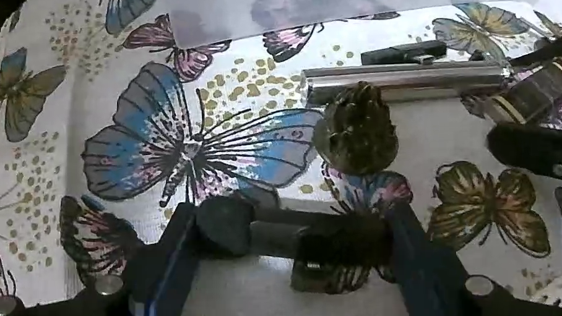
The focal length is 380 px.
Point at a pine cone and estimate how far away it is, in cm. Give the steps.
Pixel: (355, 138)
Opposite edges: (337, 97), (374, 173)
Size in the image = sqrt((374 - 337)^2 + (173 - 97)^2) = 85 px
Physical size ≈ 3.2 cm
Depth = focal length * physical size / size in the image = 380 * 3.2 / 85 = 14.3 cm
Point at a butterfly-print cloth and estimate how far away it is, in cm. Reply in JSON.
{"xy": [90, 124], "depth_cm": 14.3}
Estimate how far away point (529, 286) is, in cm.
10.8
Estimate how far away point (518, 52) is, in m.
0.192
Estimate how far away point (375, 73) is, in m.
0.158
